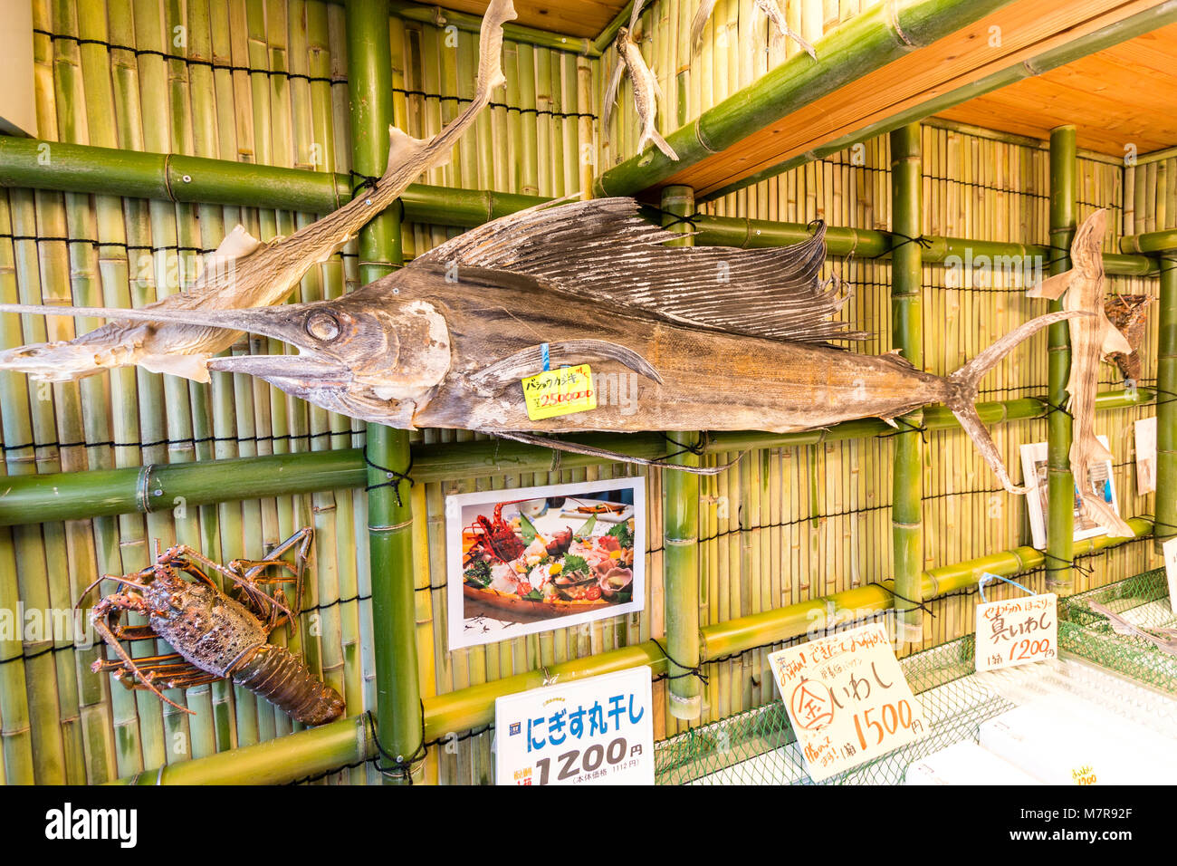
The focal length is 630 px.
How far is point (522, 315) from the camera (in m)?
0.76
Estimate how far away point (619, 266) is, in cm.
82.5
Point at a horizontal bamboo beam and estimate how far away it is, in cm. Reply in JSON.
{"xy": [485, 694], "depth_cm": 94.7}
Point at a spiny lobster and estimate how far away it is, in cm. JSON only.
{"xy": [215, 630], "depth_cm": 79.1}
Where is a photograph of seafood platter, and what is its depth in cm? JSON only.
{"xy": [545, 559], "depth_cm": 101.5}
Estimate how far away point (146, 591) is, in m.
0.78
